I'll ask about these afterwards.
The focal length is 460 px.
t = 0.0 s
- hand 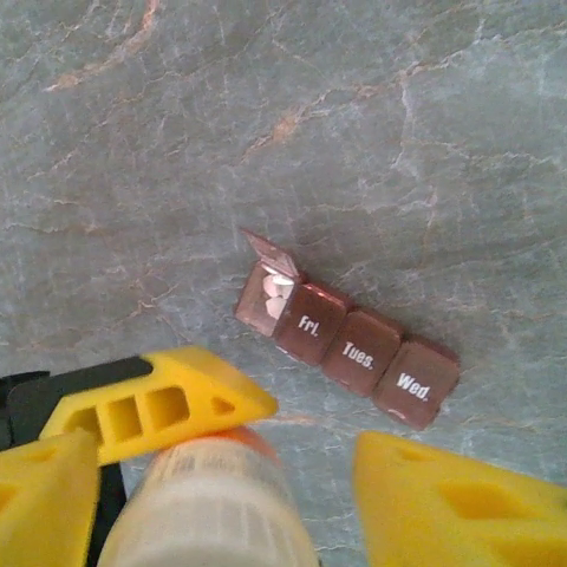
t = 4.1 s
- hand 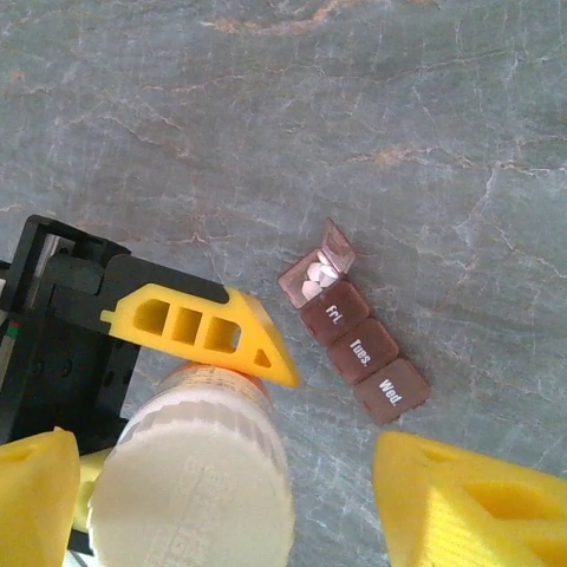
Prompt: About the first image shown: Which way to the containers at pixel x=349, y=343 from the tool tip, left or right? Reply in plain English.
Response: Right, no doubt.

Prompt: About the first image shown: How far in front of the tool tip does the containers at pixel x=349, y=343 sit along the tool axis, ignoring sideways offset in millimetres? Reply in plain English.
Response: Roughly 123 mm.

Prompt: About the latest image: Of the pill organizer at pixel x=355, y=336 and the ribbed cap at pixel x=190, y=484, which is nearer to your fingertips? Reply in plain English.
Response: It's the ribbed cap that's closer.

